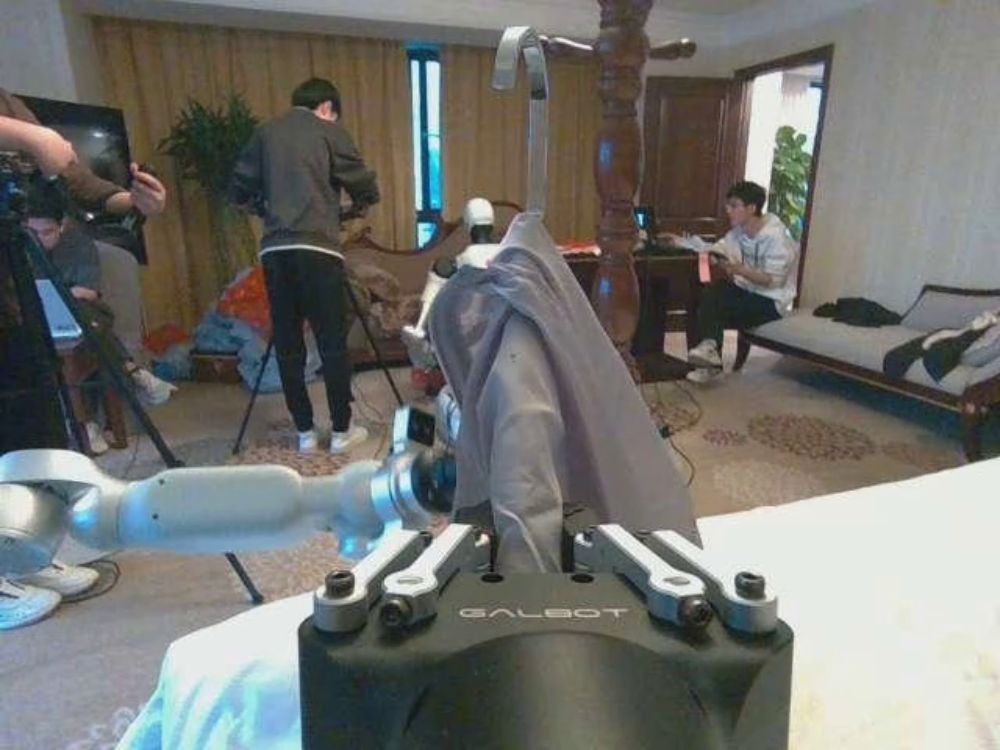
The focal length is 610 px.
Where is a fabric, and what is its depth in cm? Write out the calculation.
Pixel: (297, 163)
Endpoints: (264, 125), (338, 245)
Span in pixels = √((338 − 264)² + (245 − 125)²) = 141 px
Actual span ≈ 56.7 cm
Distance = focal length × actual span / span in pixels = 610 × 56.7 / 141 = 245.3 cm
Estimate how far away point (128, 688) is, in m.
1.45
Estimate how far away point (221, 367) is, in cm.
375.3
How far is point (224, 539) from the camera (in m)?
0.58
